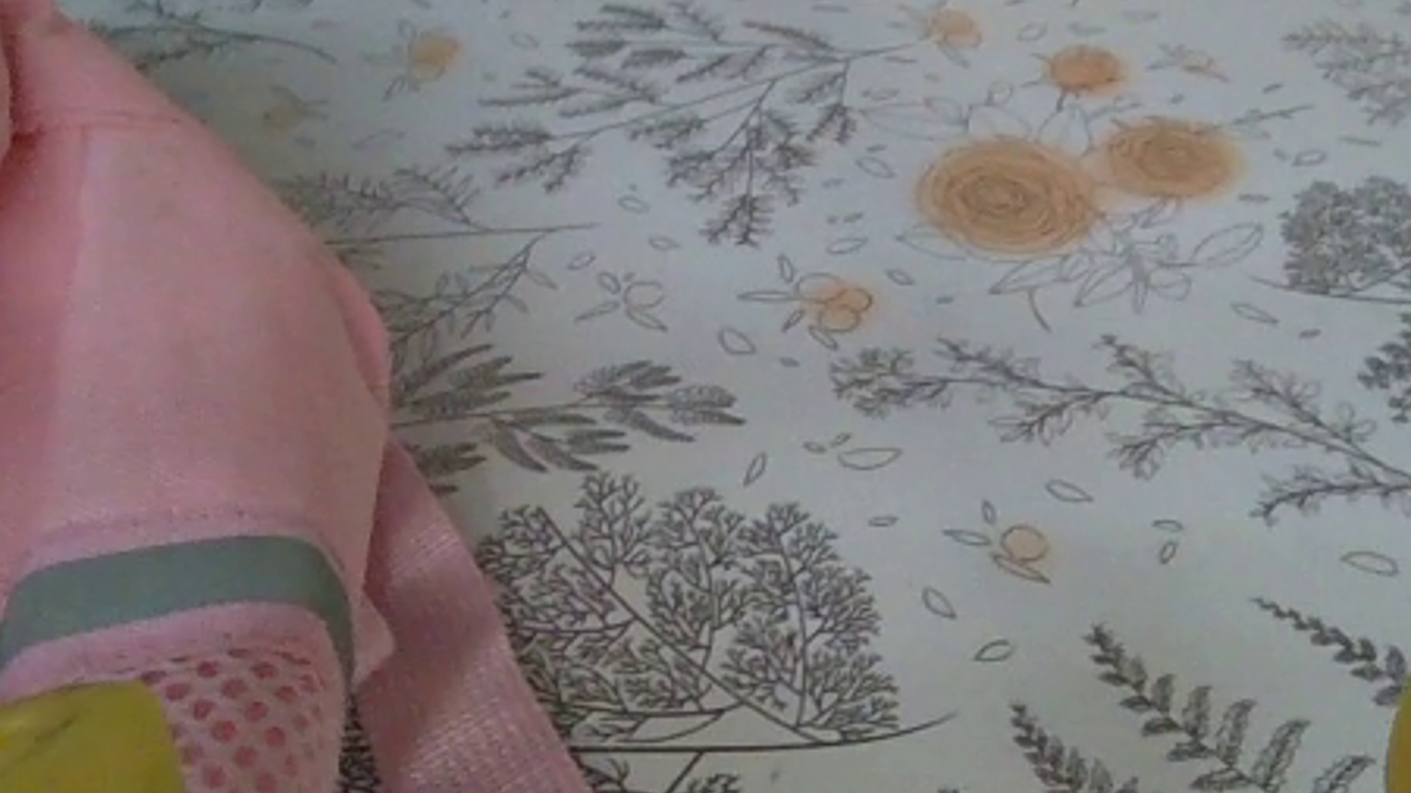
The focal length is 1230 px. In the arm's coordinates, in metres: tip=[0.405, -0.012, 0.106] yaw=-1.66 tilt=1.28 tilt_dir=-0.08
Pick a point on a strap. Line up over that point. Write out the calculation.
Strap: pixel (496, 775)
Where the gripper would land: below the image
Error right in the image ≈ -0.044 m
Error up in the image ≈ 0.040 m
Image right, in the arm's axes = (cos(yaw), sin(yaw)) = (cos(-1.66), sin(-1.66)) = (-0.089, -0.996)
Image up, in the arm's axes = (-sin(yaw), cos(yaw)) = (0.996, -0.089)
Move = error right · image right + error up · image up = -0.044 · (-0.089, -0.996) + 0.040 · (0.996, -0.089) = (0.044, 0.040) m
Target = tip + move = (0.405, -0.012) + (0.044, 0.040) = (0.449, 0.028) m
Distance to move = √(0.044² + 0.040²) = 0.059 m
Already lined up (within 0.02 m)? 0.059 ≥ 0.02, so no
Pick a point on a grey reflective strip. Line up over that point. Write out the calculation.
Grey reflective strip: pixel (45, 609)
Where the gripper would land: below the image
Error right in the image ≈ -0.080 m
Error up in the image ≈ 0.029 m
Image right, in the arm's axes = (cos(yaw), sin(yaw)) = (cos(-1.66), sin(-1.66)) = (-0.089, -0.996)
Image up, in the arm's axes = (-sin(yaw), cos(yaw)) = (0.996, -0.089)
Move = error right · image right + error up · image up = -0.080 · (-0.089, -0.996) + 0.029 · (0.996, -0.089) = (0.036, 0.077) m
Target = tip + move = (0.405, -0.012) + (0.036, 0.077) = (0.441, 0.065) m
Distance to move = √(0.036² + 0.077²) = 0.085 m
Already lined up (within 0.02 m)? 0.085 ≥ 0.02, so no
